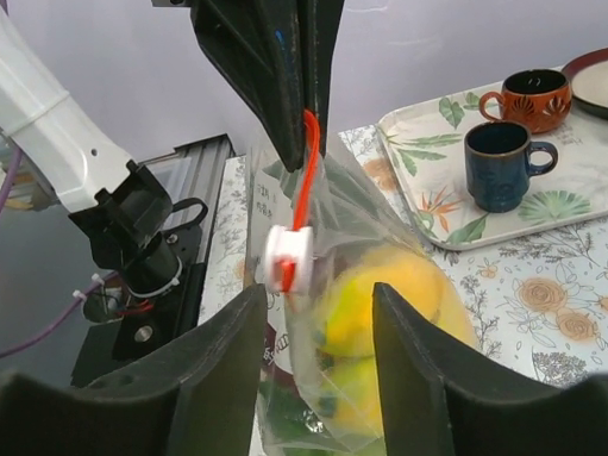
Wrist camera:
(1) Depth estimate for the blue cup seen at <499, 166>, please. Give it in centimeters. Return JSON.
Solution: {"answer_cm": 44.5}
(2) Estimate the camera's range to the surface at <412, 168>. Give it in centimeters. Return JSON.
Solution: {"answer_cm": 59.4}
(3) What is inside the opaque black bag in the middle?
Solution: The bag is clear, with yellow and orange things inside.
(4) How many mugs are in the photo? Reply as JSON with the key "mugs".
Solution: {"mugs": 2}
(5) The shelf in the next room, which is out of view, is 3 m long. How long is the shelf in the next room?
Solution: The shelf in the next room is 3 m long.
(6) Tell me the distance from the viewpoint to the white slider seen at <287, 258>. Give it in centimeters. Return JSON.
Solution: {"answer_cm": 16.2}
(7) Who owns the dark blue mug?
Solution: The photo can't tell me who owns the dark blue mug.
